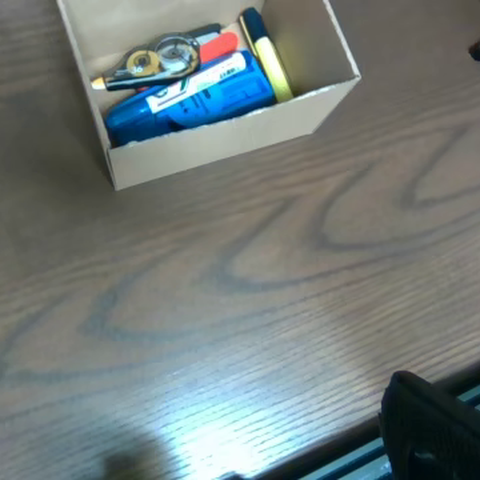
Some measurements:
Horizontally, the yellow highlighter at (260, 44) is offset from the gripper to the right.
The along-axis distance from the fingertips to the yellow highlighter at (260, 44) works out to 36.0 centimeters.
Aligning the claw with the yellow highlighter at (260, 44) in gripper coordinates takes 7.4 centimeters to the right and 6.0 centimeters up.
